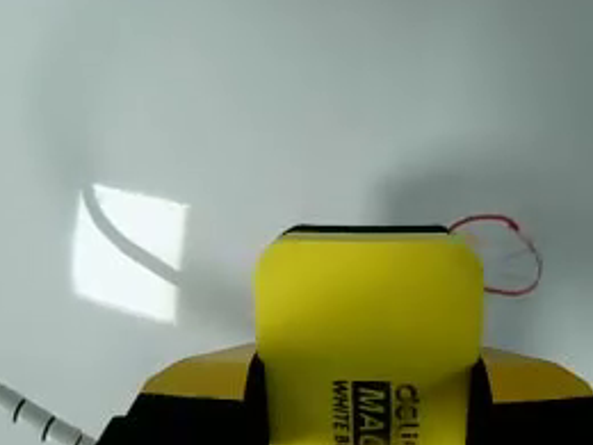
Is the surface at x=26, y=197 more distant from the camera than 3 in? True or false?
True
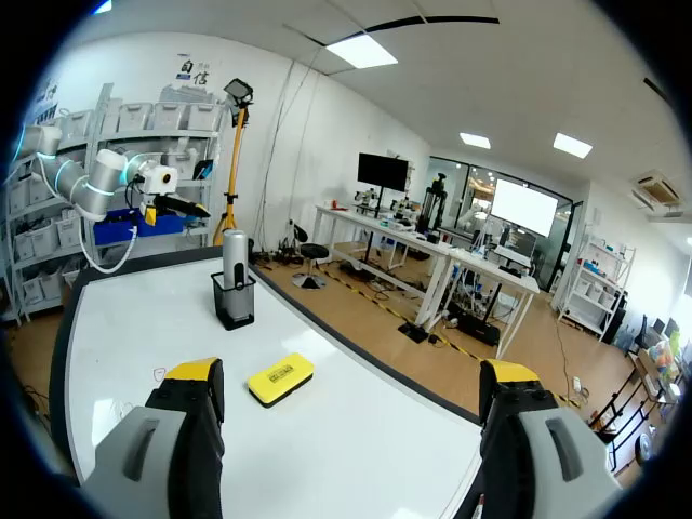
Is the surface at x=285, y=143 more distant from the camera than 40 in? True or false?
True
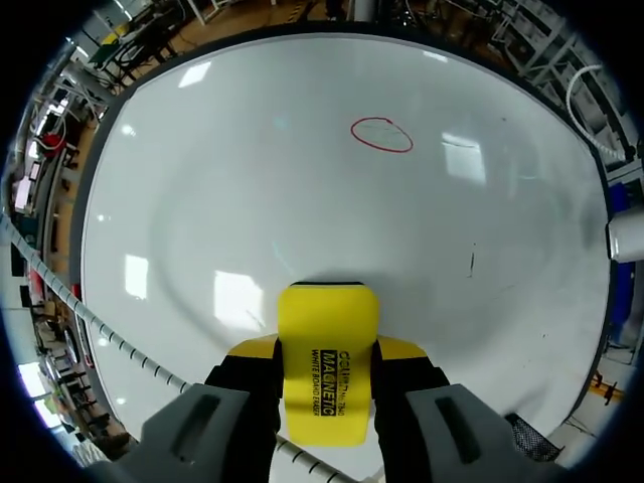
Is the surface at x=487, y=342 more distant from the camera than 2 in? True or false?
True
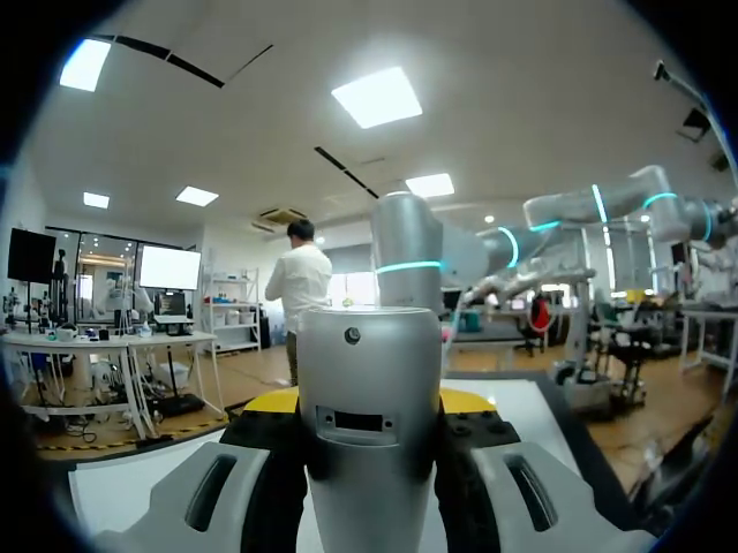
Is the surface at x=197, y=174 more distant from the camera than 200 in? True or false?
False
